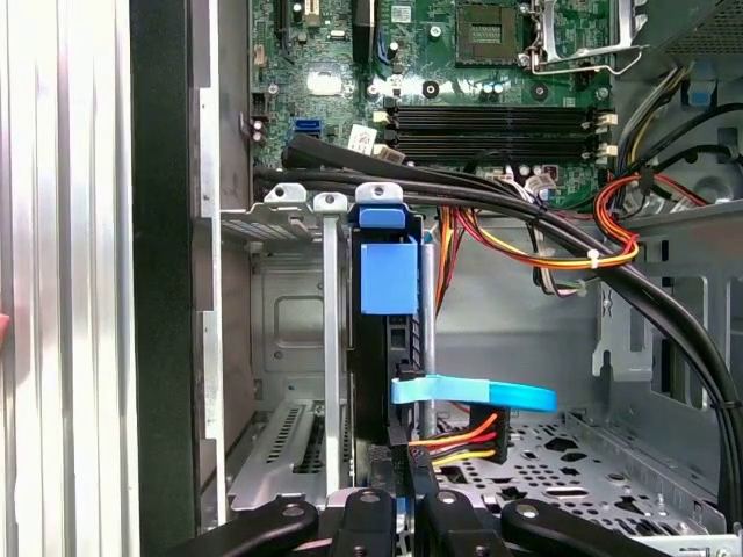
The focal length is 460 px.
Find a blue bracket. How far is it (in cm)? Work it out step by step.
Position in the image: (432, 388)
Edges: (391, 387), (555, 396)
Apparent size = sqrt((555 - 391)^2 + (396 - 387)^2) = 164 px
Real size ≈ 6.2 cm
Distance = focal length * real size / apparent size = 460 * 6.2 / 164 = 17.4 cm
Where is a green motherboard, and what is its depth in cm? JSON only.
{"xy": [455, 45], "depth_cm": 30.9}
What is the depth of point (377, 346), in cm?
17.4
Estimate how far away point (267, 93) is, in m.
0.298
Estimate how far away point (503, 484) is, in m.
0.233
